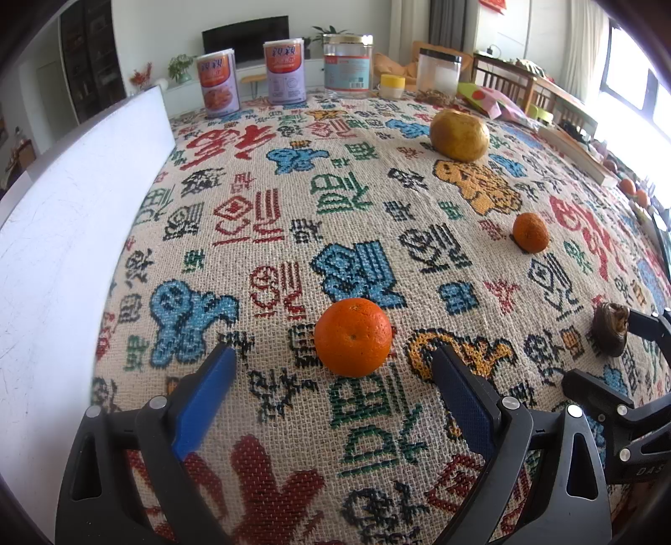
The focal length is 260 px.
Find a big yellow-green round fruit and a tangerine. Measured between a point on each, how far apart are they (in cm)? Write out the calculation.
Big yellow-green round fruit: pixel (457, 135), depth ≈ 20.7 cm
Tangerine: pixel (352, 332), depth ≈ 9.7 cm
Offset in the image plane ≈ 20.0 cm
Depth offset = 20.7 − 9.7 = 11.0 cm
Distance = √(offset in the image plane² + depth offset²) = √(20.0² + 11.0²) = 22.8 cm
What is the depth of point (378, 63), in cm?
145.1
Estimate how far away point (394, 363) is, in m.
0.113
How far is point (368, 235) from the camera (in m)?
0.163
